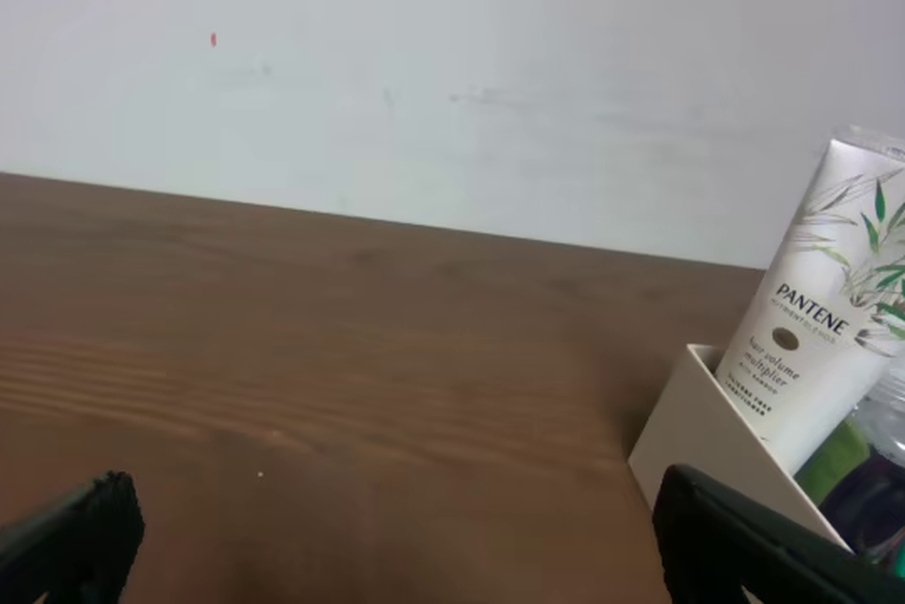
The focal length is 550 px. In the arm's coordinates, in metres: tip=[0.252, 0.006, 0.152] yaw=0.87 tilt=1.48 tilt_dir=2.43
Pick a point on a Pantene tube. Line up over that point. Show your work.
Pantene tube: pixel (828, 321)
Where the gripper would land: below the picture
Offset right in the picture ≈ 0.186 m
Offset up in the picture ≈ 0.120 m
Picture right, in the arm's axes = (cos(yaw), sin(yaw)) = (cos(0.87), sin(0.87)) = (0.645, 0.764)
Picture up, in the arm's axes = (-sin(yaw), cos(yaw)) = (-0.764, 0.645)
Move = offset right × picture right + offset up × picture up = 0.186 × (0.645, 0.764) + 0.120 × (-0.764, 0.645) = (0.028, 0.220) m
New position = tip + move = (0.252, 0.006) + (0.028, 0.220) = (0.280, 0.226) m
Length of the move = √(0.028² + 0.220²) = 0.222 m
Already lined up (within 0.02 m)? 0.222 ≥ 0.02, so no
